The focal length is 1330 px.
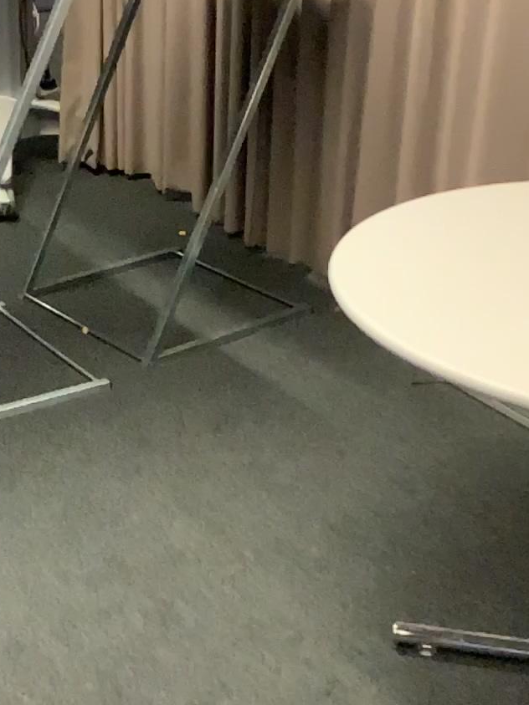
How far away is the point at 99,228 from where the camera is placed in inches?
168

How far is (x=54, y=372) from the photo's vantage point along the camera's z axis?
3278mm

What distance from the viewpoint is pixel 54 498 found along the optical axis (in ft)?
9.07

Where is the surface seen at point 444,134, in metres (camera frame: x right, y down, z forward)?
(0.45, -0.55, 3.39)

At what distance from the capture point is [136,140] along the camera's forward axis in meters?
4.43

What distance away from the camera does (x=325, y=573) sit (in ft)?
8.41

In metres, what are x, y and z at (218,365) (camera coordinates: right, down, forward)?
(-0.12, 0.04, 3.37)

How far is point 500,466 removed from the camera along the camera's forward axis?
296 cm

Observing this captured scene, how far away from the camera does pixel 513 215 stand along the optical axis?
227 cm

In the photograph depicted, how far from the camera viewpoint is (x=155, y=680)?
7.39 feet

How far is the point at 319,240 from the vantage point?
3938 mm
